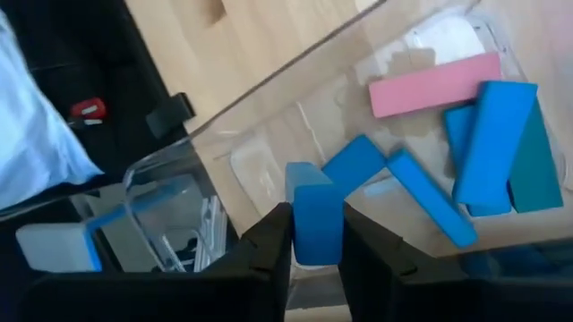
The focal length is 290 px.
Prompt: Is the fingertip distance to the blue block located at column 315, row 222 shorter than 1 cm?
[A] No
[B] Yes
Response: A

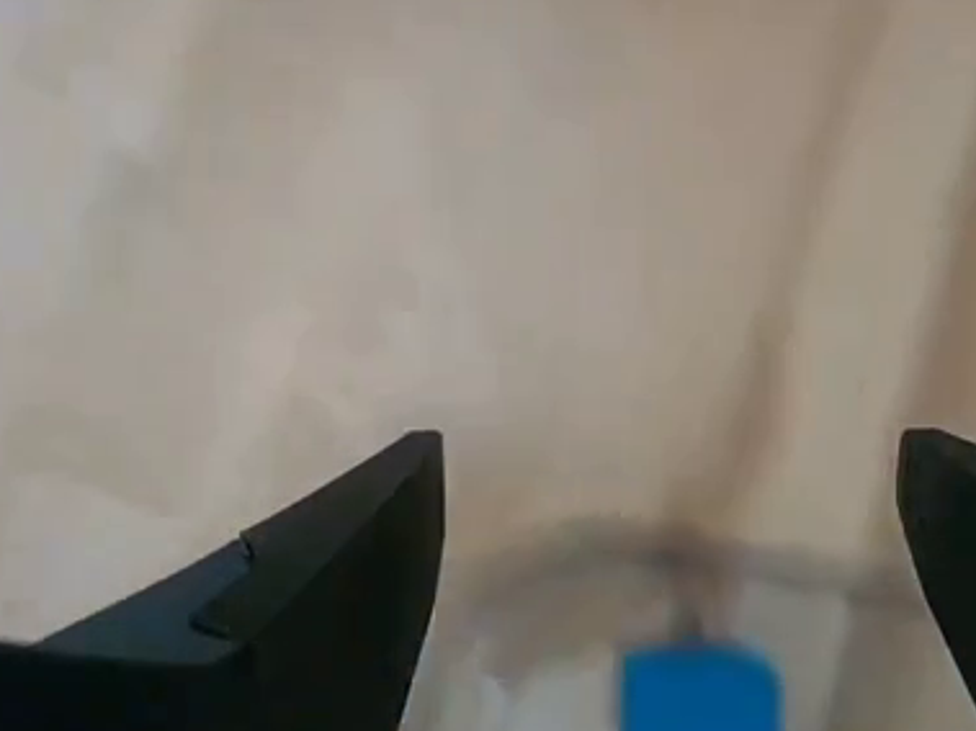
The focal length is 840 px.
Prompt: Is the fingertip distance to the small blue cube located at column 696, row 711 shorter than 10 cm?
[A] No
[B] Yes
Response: A

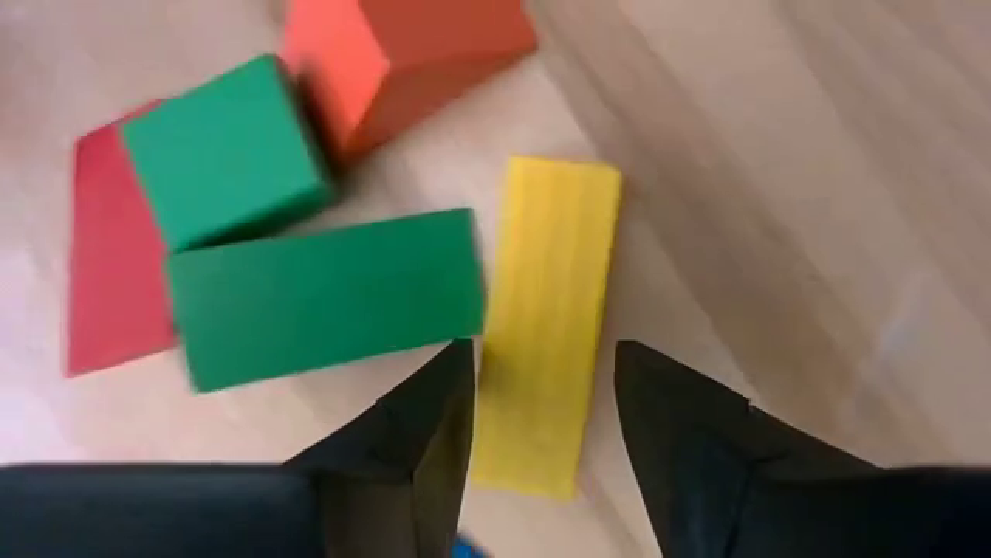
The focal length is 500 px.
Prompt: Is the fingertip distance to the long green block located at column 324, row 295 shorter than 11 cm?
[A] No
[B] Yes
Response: B

